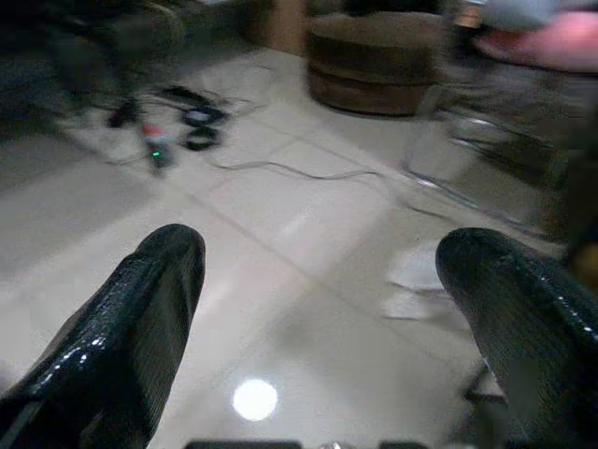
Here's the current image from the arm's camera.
**How far into the scene is pixel (295, 355), counting from the camera?**
848 millimetres

**Give the depth of pixel (579, 288) relative to the camera.**
66 millimetres

**Guess how far pixel (185, 422) is from the lens.**
748 millimetres

**Camera-to-pixel (414, 364) range?**
840 millimetres

